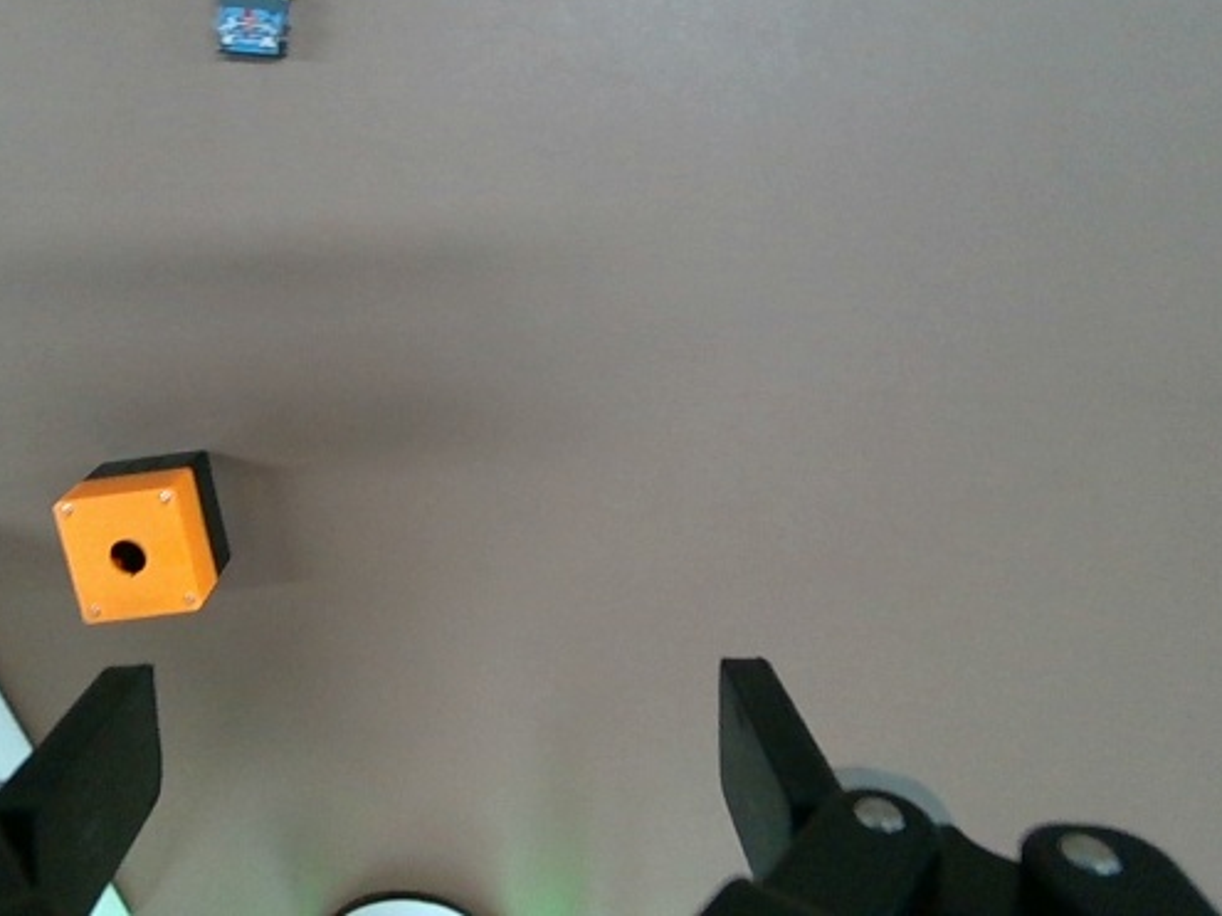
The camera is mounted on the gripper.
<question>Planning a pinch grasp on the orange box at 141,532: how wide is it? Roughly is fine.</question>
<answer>9 cm</answer>
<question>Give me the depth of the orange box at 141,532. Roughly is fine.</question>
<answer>55 cm</answer>
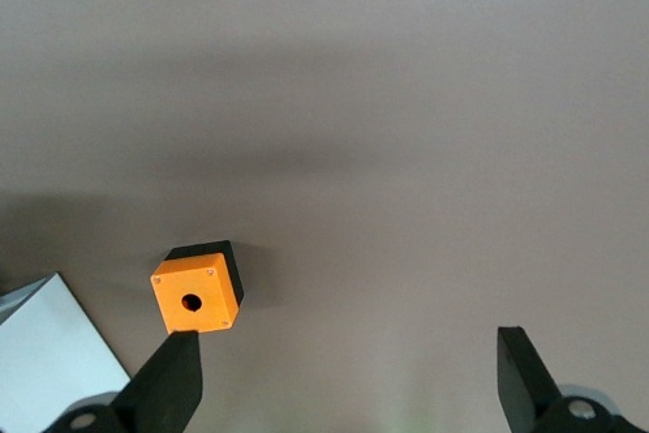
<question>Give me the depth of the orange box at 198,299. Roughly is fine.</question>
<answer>56 cm</answer>
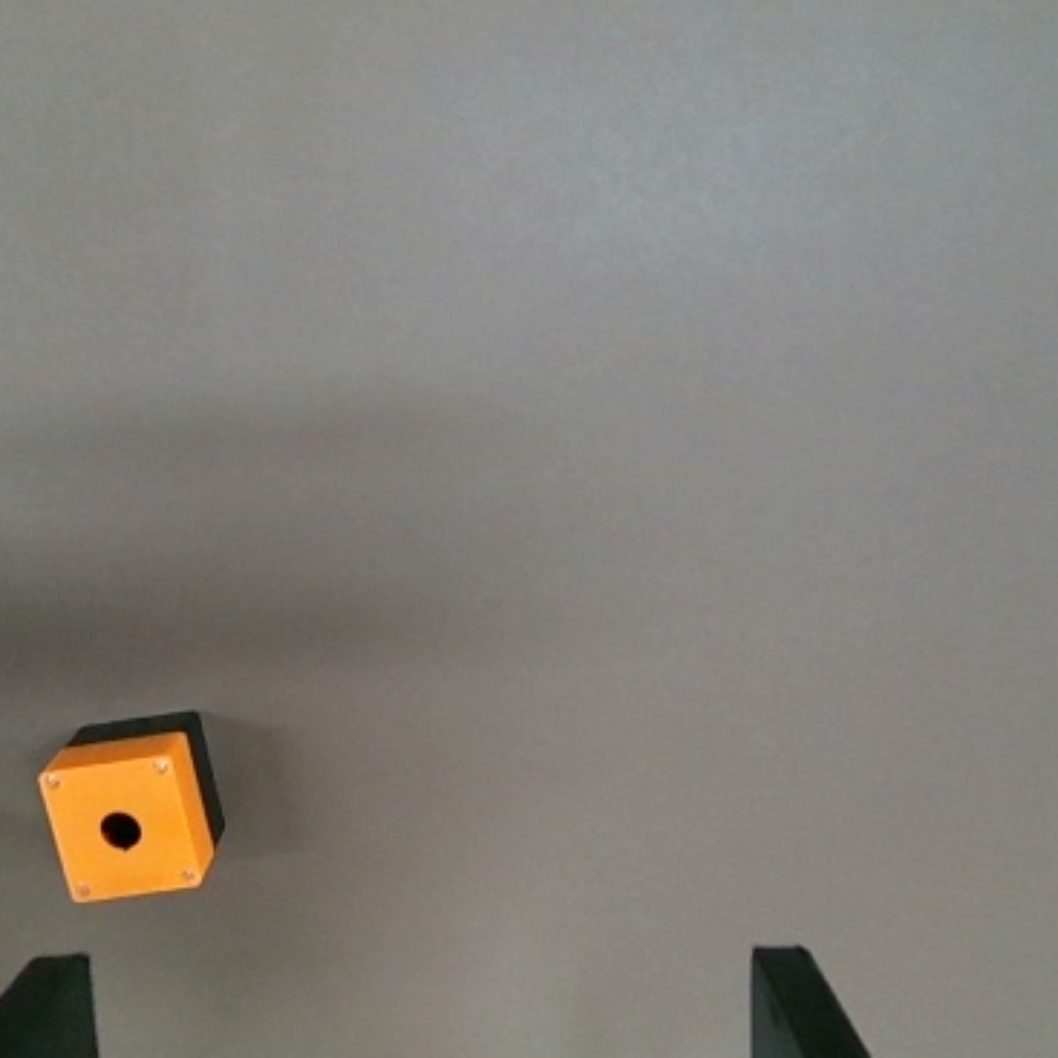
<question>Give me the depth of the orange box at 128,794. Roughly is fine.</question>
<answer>59 cm</answer>
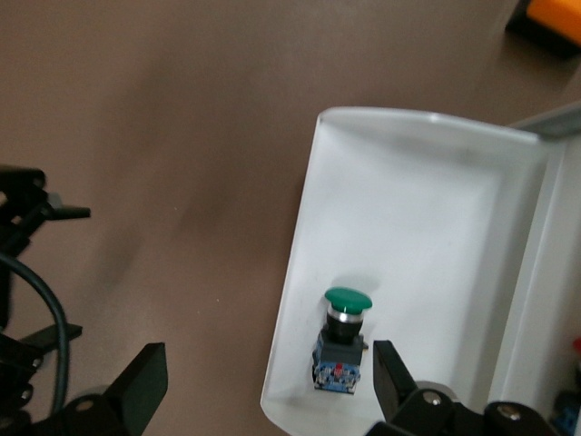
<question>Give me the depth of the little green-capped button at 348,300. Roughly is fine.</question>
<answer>27 cm</answer>
